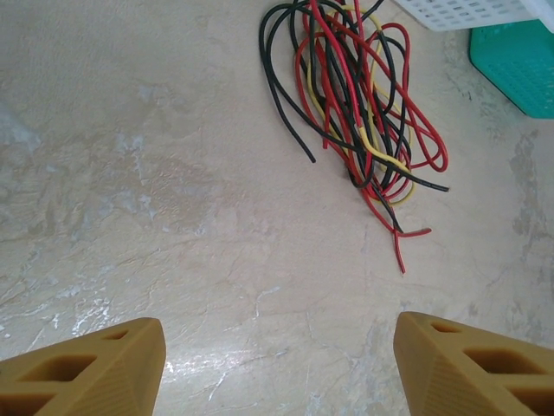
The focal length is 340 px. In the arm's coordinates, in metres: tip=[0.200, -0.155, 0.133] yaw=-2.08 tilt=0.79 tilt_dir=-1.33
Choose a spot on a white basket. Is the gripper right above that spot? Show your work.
White basket: at (439, 15)
Going straight down, the gripper lands at: (151, 274)
Offset right in the image: about 0.245 m
Offset up in the image: about 0.222 m
Image right, in the arm's axes = (cos(yaw), sin(yaw)) = (cos(-2.08), sin(-2.08)) = (-0.487, -0.873)
Image up, in the arm's axes = (-sin(yaw), cos(yaw)) = (0.873, -0.487)
Move = offset right * image right + offset up * image up = 0.245 * (-0.487, -0.873) + 0.222 * (0.873, -0.487) = (0.074, -0.322) m
Target = tip + move = (0.200, -0.155) + (0.074, -0.322) = (0.274, -0.477) m
Distance to move = sqrt(0.074^2 + (-0.322)^2) = 0.330 m
Lined up (within 0.02 m)? 0.330 >= 0.02, so no
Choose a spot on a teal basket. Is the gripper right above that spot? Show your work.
Teal basket: at (512, 54)
Going straight down, the gripper lands at: (151, 274)
Offset right in the image: about 0.343 m
Offset up in the image: about 0.204 m
Image right, in the arm's axes = (cos(yaw), sin(yaw)) = (cos(-2.08), sin(-2.08)) = (-0.487, -0.873)
Image up, in the arm's axes = (-sin(yaw), cos(yaw)) = (0.873, -0.487)
Move = offset right * image right + offset up * image up = 0.343 * (-0.487, -0.873) + 0.204 * (0.873, -0.487) = (0.011, -0.399) m
Target = tip + move = (0.200, -0.155) + (0.011, -0.399) = (0.211, -0.554) m
Distance to move = sqrt(0.011^2 + (-0.399)^2) = 0.399 m
Lined up (within 0.02 m)? 0.399 >= 0.02, so no
